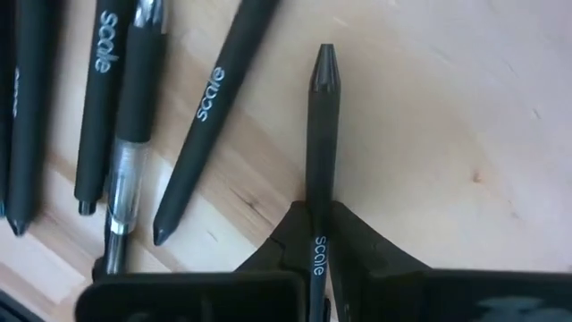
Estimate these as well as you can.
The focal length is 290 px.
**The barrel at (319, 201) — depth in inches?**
3.7 inches

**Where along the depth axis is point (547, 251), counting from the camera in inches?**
4.0 inches

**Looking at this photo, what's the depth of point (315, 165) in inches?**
3.5 inches

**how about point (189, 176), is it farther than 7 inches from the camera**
nope

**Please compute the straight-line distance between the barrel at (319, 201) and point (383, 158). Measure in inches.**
1.0 inches

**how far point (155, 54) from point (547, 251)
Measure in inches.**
5.7 inches

